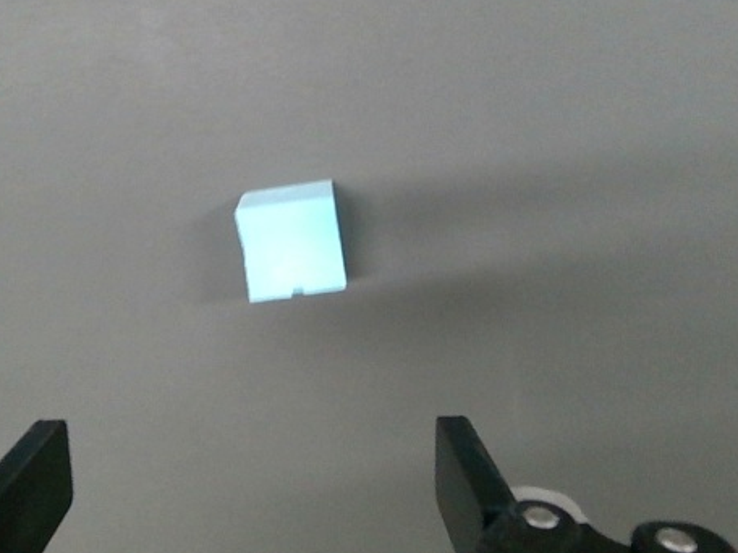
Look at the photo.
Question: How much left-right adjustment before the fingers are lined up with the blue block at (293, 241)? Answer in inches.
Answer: 0.4 in right.

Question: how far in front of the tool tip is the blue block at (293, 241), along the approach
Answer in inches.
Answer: 8.2 in.

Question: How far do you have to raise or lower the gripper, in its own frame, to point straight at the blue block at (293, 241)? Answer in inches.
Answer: 1.3 in up.

